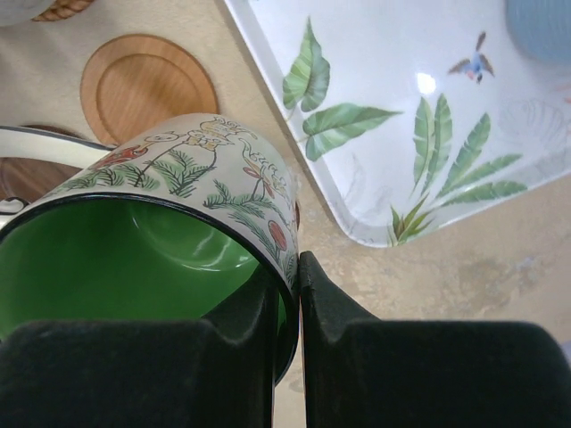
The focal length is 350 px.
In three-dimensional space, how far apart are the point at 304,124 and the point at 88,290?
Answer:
Around 0.170 m, point to point.
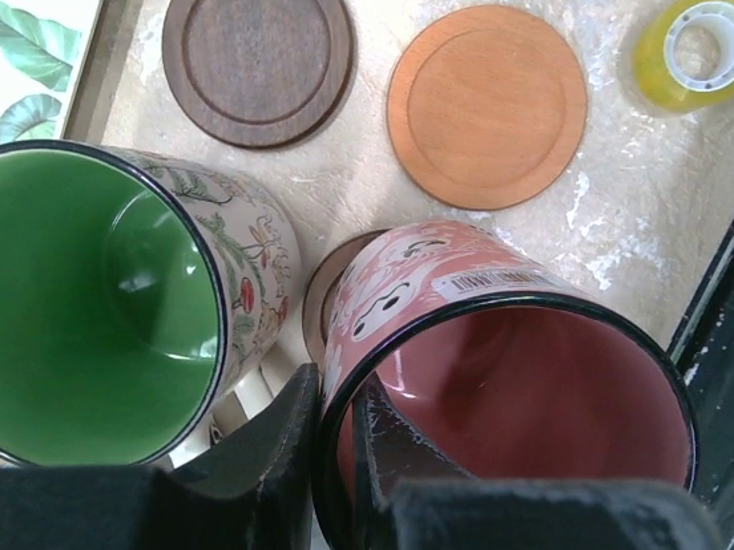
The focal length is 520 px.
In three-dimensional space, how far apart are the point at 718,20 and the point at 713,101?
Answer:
Around 0.033 m, point to point.
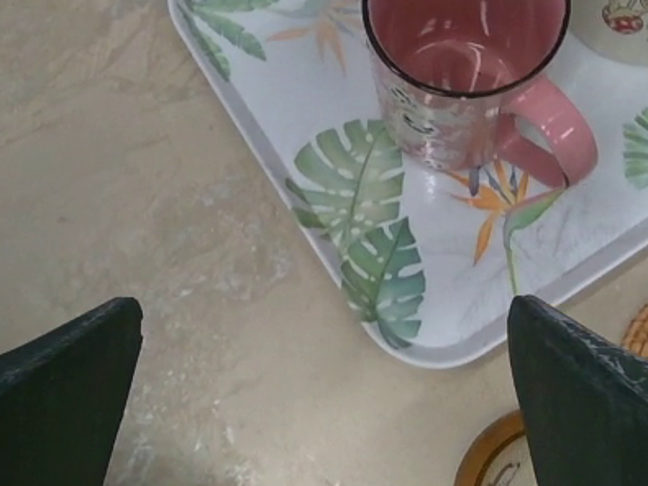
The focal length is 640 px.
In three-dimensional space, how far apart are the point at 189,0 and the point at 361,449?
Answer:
Around 0.295 m, point to point.
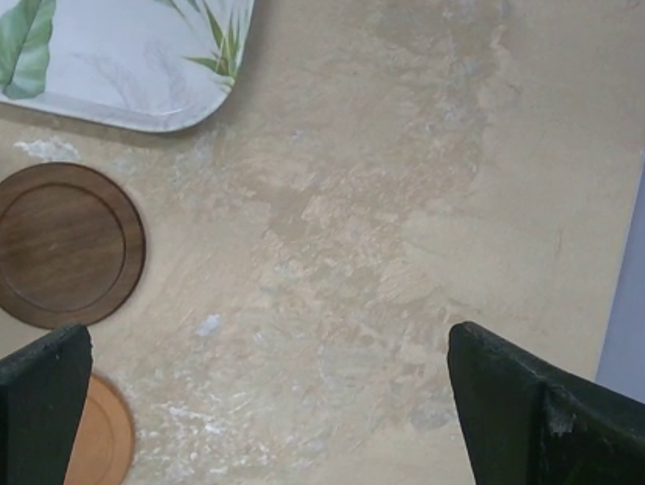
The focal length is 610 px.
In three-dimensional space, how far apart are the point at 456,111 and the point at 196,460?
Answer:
Around 0.254 m, point to point.
